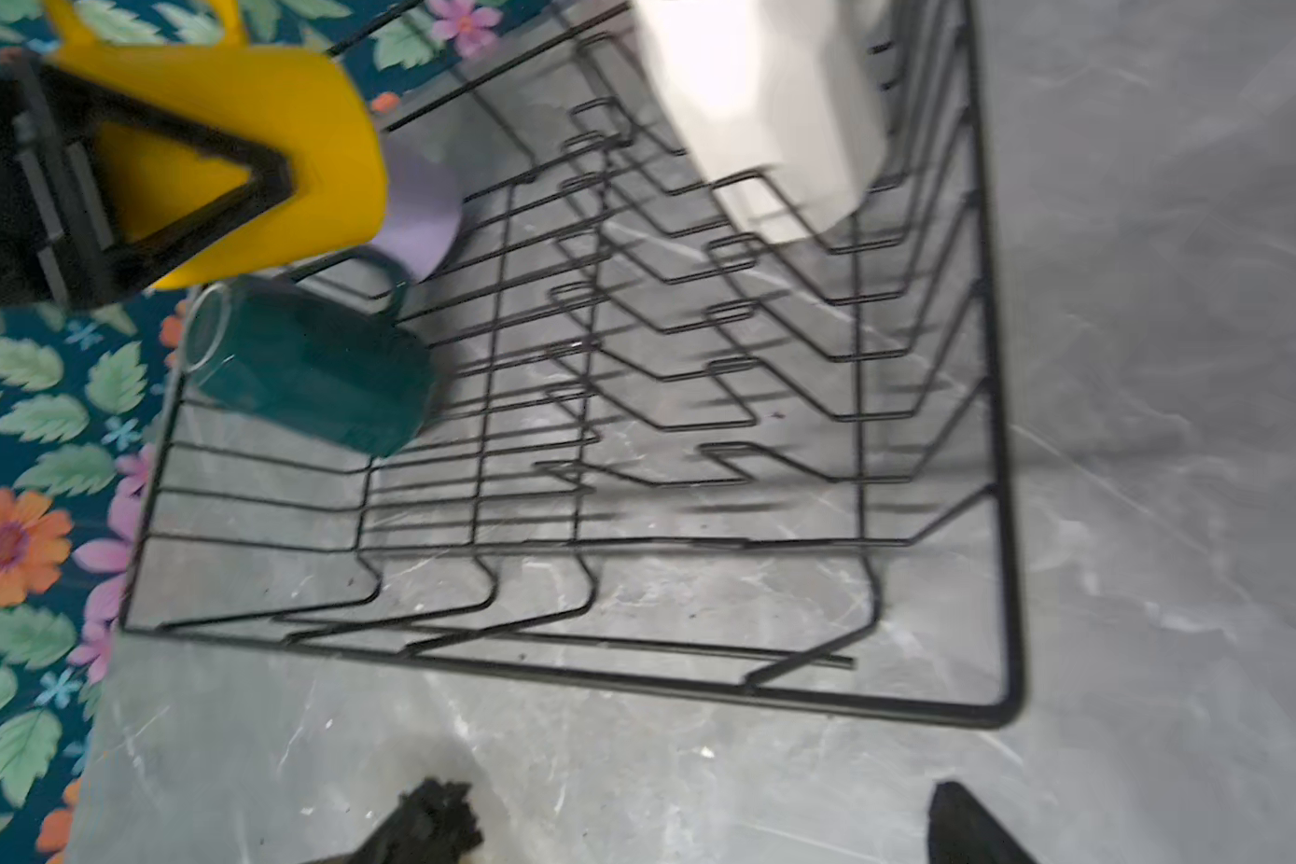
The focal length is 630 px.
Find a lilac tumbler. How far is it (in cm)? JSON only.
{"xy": [420, 228], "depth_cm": 41.0}
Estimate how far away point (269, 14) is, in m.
0.523
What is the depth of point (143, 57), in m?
0.225
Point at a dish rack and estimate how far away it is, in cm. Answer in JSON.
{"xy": [712, 441], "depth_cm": 32.2}
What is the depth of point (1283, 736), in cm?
19.7
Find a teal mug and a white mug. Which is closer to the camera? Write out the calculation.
Teal mug: pixel (296, 360), depth ≈ 34.0 cm
White mug: pixel (749, 18), depth ≈ 19.8 cm
Depths: 19.8 < 34.0
Closer: white mug
